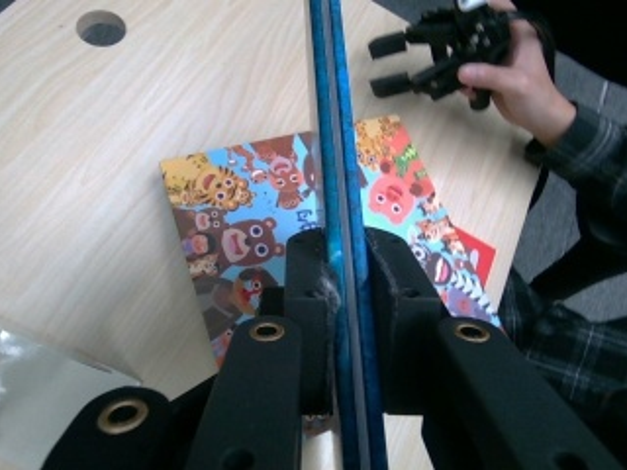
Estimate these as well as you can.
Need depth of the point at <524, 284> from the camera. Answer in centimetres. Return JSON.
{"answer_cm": 57.9}
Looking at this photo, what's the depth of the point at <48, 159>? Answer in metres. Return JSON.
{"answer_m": 0.388}
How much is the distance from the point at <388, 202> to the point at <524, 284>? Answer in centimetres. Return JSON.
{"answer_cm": 28.0}
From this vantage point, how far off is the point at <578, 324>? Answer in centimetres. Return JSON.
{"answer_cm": 48.9}
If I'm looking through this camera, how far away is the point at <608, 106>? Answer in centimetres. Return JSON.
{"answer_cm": 171.5}
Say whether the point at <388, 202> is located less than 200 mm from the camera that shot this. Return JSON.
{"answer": false}
